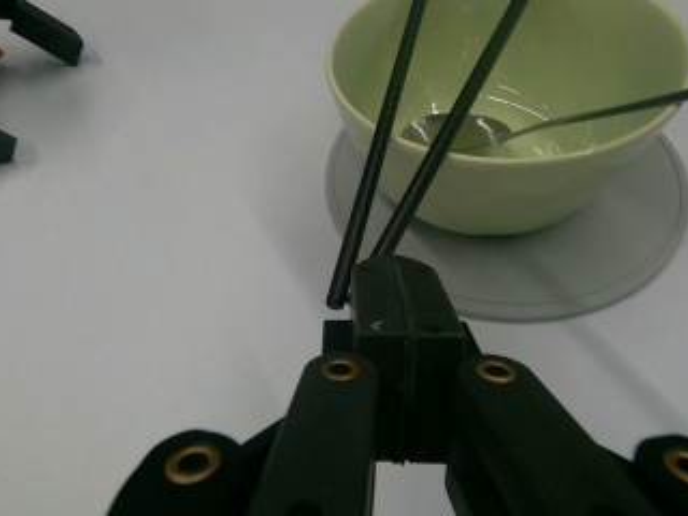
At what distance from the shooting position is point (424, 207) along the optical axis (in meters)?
0.17

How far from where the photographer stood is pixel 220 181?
238 millimetres

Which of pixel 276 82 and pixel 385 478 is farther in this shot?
pixel 276 82

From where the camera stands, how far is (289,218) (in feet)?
0.72

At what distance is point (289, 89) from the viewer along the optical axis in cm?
27.8

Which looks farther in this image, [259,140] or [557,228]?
[259,140]

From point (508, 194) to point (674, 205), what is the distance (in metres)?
0.10

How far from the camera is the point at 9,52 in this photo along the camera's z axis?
1.111 feet

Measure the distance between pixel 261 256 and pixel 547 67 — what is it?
0.15 m

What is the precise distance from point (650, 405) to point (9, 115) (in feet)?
1.22

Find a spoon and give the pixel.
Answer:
(465, 134)

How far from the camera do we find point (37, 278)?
213 millimetres

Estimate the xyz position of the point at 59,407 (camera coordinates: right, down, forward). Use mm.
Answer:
(-108, 57, 176)

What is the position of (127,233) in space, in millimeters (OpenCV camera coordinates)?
(-104, -12, 223)

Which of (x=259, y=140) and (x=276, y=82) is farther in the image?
(x=276, y=82)

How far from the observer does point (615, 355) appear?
16.7 cm

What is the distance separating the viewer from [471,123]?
213 millimetres

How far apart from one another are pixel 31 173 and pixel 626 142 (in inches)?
11.19
